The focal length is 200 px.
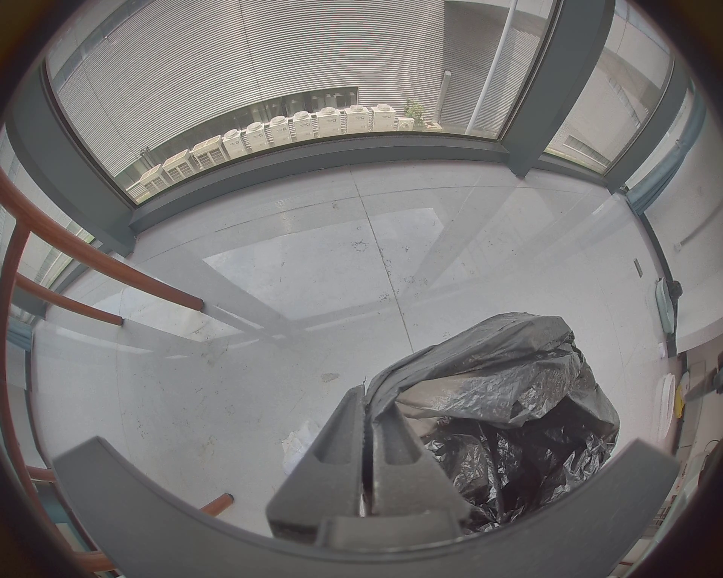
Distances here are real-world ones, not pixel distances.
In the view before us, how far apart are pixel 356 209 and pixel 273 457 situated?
1.835ft

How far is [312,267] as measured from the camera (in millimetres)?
405

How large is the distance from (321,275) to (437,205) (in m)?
0.355

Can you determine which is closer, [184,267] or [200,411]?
[200,411]

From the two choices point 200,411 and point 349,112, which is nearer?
point 200,411

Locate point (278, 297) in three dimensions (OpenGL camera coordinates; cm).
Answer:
(-16.8, -1.7, -37.9)

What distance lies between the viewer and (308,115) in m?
0.409

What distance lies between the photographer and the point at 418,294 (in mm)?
393

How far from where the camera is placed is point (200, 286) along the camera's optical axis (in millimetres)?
379

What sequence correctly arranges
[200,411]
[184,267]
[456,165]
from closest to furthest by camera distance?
1. [200,411]
2. [184,267]
3. [456,165]

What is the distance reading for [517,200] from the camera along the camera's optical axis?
0.519 metres

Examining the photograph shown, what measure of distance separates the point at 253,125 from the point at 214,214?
0.877 ft

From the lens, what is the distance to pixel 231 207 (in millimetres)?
460

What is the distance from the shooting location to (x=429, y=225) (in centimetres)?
45.5

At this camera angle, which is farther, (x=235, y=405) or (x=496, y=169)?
(x=496, y=169)

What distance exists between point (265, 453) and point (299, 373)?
0.174m

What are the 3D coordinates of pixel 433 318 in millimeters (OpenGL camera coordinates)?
(145, -58, -377)

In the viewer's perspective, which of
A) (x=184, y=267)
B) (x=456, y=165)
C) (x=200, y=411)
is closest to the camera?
(x=200, y=411)

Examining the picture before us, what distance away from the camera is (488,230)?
0.461 meters

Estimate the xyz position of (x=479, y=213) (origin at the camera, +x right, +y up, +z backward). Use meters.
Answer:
(0.331, 0.213, -0.481)

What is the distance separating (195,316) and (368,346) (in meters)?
0.384

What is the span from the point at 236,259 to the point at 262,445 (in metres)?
0.394

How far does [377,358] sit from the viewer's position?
347mm
